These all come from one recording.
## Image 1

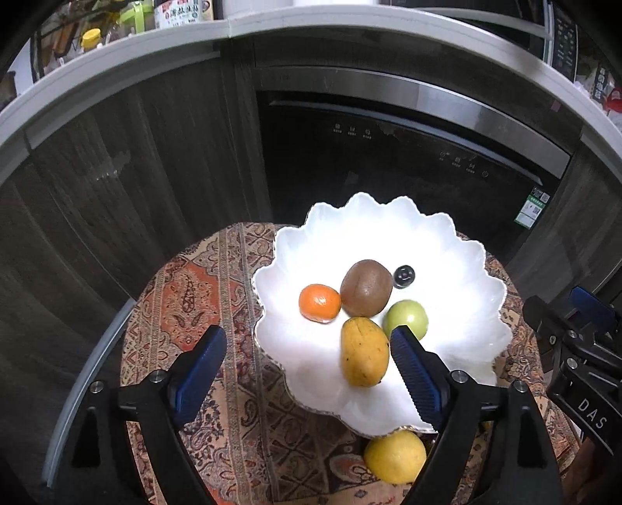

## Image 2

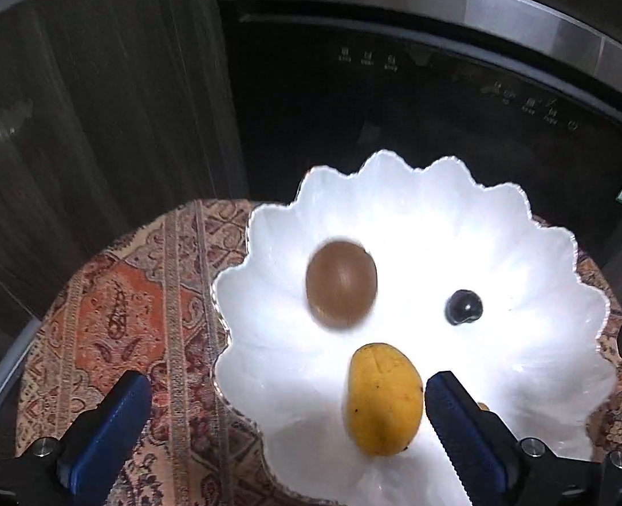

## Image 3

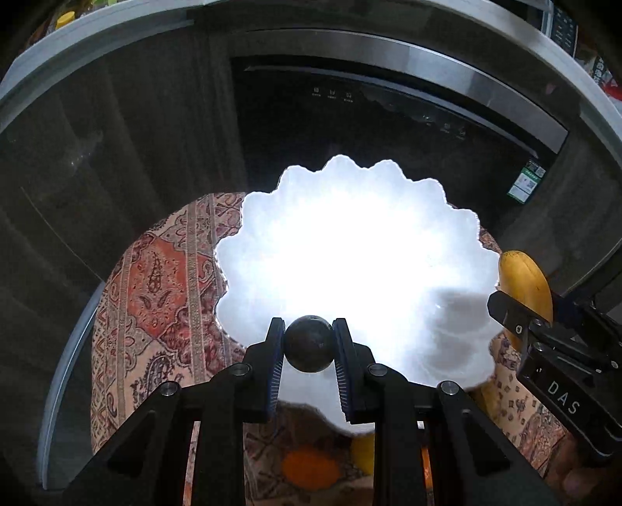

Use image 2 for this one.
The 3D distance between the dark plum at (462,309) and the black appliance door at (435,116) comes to 244 mm.
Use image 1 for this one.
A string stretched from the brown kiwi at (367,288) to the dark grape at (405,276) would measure 68 mm.
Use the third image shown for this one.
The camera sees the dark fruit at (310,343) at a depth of 106 mm.
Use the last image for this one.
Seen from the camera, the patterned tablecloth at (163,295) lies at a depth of 243 mm.
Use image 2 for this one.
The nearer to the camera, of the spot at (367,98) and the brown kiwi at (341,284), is the brown kiwi at (341,284).
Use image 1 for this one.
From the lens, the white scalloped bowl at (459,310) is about 255 mm away.
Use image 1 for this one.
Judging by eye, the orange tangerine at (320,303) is 240 mm from the camera.
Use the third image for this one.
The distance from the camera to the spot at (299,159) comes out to 460 mm.
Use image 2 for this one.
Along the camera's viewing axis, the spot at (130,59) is 337 mm out.
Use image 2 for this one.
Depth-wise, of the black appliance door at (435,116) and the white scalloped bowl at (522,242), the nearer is the white scalloped bowl.
